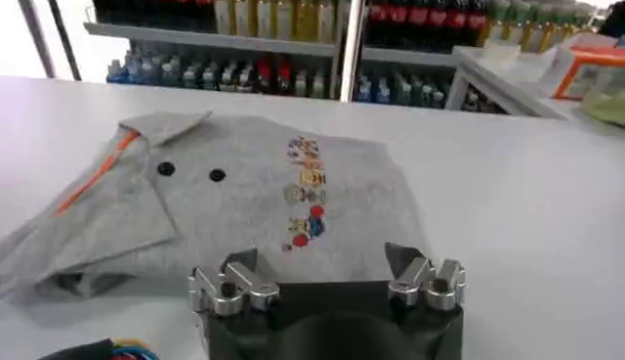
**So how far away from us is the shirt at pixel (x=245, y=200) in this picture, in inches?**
It's 10.0 in away.

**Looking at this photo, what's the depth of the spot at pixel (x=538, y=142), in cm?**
I'd say 46.7 cm.

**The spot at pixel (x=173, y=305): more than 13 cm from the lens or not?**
Yes

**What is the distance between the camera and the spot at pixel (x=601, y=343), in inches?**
The camera is 8.3 in from the spot at pixel (x=601, y=343).

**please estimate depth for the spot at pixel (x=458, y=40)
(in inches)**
The spot at pixel (x=458, y=40) sits about 46.7 in away.

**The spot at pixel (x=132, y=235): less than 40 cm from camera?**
Yes

